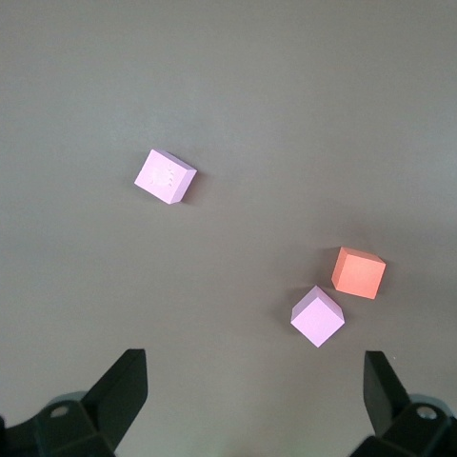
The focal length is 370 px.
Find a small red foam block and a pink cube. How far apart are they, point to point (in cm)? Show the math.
Small red foam block: at (358, 270), depth ≈ 56.6 cm
Pink cube: at (166, 176), depth ≈ 55.7 cm
Gap across the image ≈ 32.5 cm
Depth gap = 56.6 - 55.7 = 0.9 cm
Straight-line distance = sqrt(gap across the image^2 + depth gap^2) = sqrt(32.5^2 + 0.9^2) = 32.5 cm
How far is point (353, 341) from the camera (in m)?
0.648
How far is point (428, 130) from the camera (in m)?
0.588
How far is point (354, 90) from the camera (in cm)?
58.3
